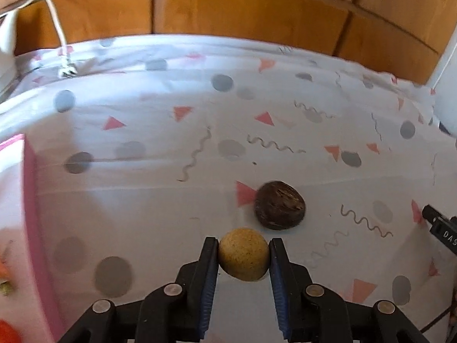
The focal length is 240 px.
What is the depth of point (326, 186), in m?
0.238
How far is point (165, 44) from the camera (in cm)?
34.9
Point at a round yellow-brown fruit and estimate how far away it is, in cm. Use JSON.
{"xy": [243, 248], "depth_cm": 10.6}
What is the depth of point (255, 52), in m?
0.368
